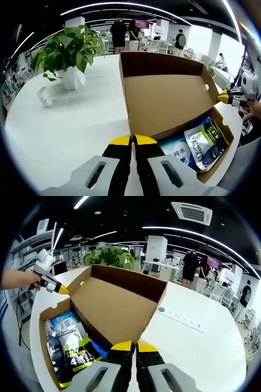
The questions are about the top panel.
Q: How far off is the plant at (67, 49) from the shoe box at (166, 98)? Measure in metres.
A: That's roughly 0.350 m.
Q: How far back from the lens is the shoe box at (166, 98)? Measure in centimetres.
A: It's 17.5 cm away.
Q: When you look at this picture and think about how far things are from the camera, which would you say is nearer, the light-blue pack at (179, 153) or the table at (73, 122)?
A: Looks like the light-blue pack.
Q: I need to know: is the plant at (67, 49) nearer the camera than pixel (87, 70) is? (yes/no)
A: yes
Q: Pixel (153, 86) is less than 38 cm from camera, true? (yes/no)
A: yes
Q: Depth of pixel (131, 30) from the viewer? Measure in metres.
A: Roughly 2.099 m.
